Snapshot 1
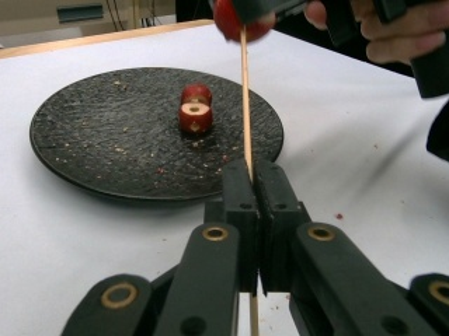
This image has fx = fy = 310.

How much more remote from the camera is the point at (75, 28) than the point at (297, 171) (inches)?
44 inches.

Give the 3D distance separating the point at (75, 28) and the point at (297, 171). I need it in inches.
59 inches.

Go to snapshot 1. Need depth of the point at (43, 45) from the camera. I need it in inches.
18 inches.

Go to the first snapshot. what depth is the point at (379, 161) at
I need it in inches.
11 inches.

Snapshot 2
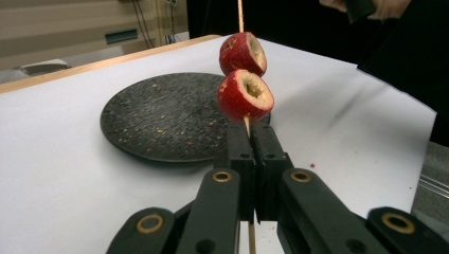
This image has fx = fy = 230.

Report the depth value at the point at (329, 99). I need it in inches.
14 inches.

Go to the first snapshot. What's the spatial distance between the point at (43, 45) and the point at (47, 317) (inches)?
17 inches.

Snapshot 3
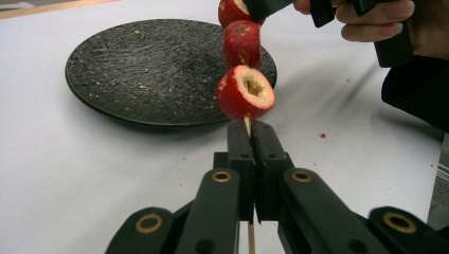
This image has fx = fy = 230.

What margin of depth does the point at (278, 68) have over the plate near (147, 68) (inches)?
2 inches.

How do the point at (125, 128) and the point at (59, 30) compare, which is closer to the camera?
The point at (125, 128).

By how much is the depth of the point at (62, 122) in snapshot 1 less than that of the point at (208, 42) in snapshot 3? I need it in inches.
2 inches.

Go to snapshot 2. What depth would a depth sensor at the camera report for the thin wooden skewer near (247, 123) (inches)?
4 inches.

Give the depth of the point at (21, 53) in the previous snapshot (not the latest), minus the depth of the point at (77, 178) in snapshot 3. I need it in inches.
43 inches.

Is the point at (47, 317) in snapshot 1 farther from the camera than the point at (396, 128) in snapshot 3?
No.

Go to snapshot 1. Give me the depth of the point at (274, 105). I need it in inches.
14 inches.

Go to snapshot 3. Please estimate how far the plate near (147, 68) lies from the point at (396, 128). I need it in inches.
10 inches.

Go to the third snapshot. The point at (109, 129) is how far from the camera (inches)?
8 inches.

